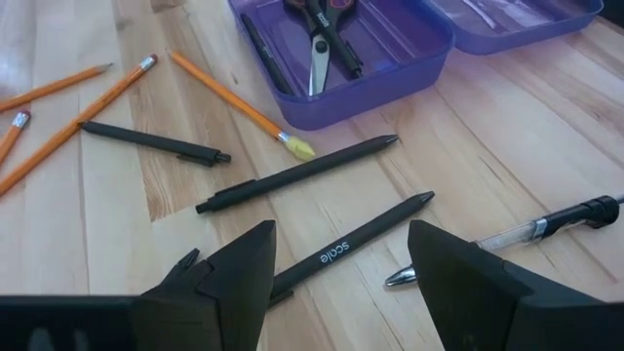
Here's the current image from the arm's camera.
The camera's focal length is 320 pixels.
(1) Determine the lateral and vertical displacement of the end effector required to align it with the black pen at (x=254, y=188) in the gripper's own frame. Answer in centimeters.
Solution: Left 5.0 cm, then down 2.5 cm
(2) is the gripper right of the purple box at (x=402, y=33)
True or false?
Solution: False
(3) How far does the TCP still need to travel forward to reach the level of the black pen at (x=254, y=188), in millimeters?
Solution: 98 mm
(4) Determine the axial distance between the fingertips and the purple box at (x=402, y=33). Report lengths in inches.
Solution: 8.3 in
